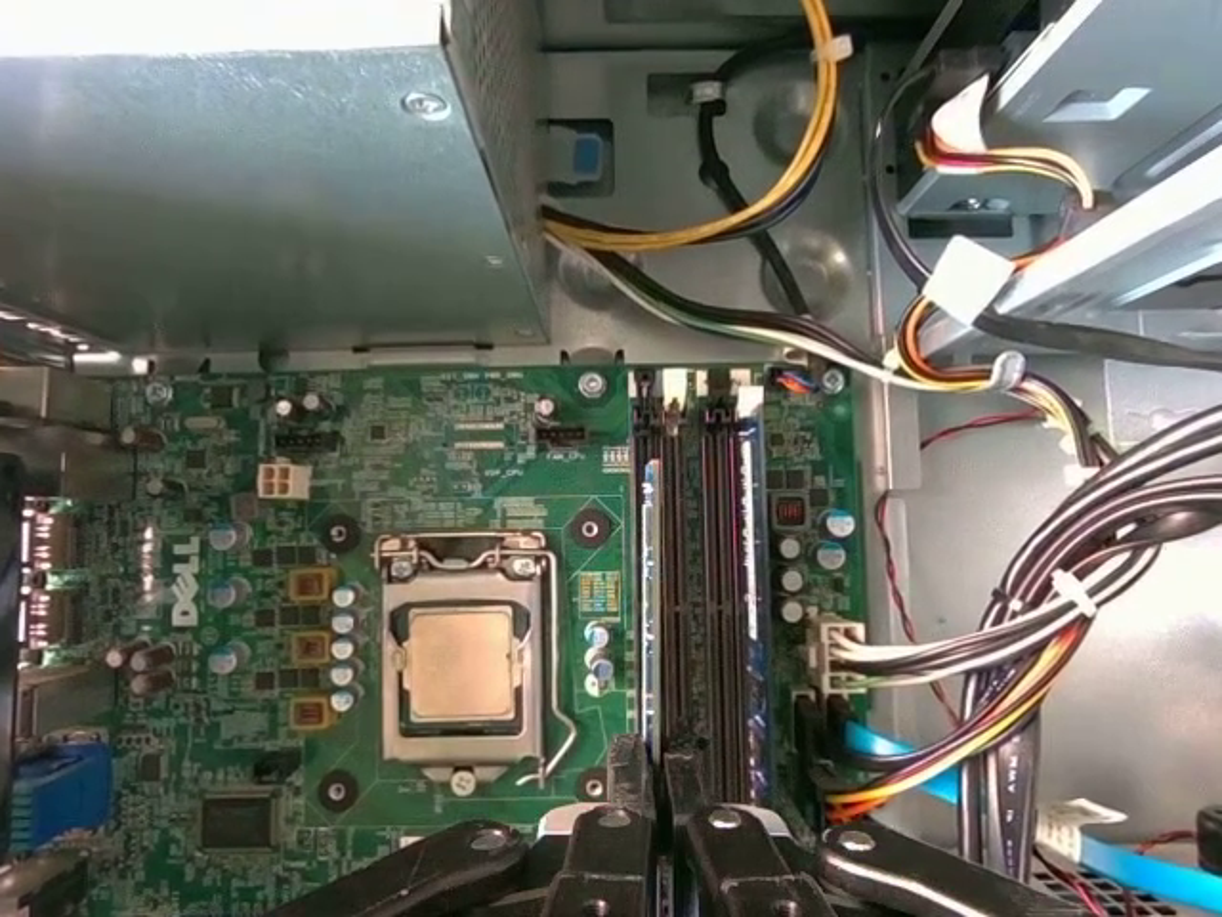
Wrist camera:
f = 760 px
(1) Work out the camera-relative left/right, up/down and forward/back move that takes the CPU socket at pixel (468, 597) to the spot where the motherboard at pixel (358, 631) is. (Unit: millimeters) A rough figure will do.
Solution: left: 33, down: 11 and forward: 2
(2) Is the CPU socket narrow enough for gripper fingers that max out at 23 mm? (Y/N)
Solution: N
